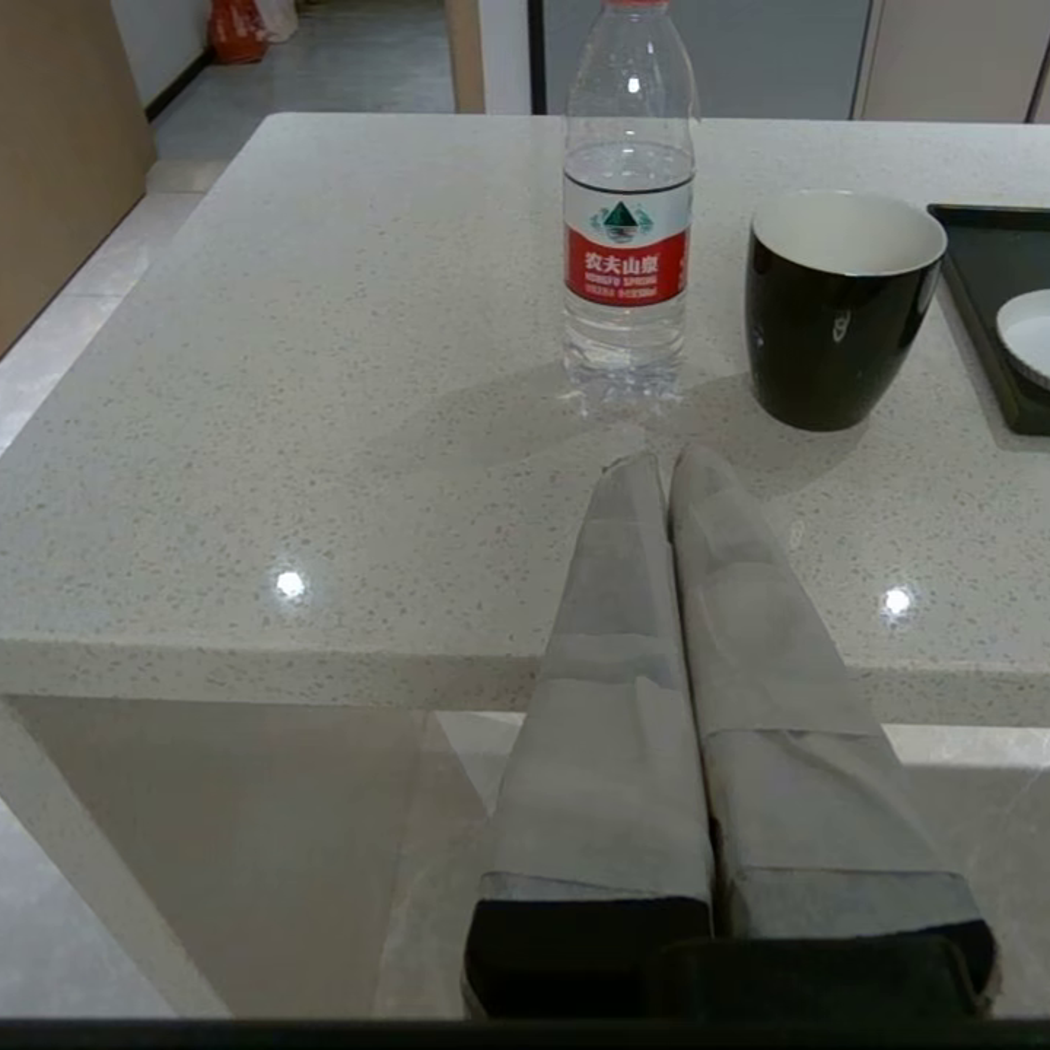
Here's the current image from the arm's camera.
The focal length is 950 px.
**Question:** What's the physical length of the mug?
**Answer:** 12.1 cm

**Question:** What's the actual width across the mug?
**Answer:** 8.1 cm

**Question:** How do the mug and the bottle compare, which is closer to the camera?
**Answer:** the bottle

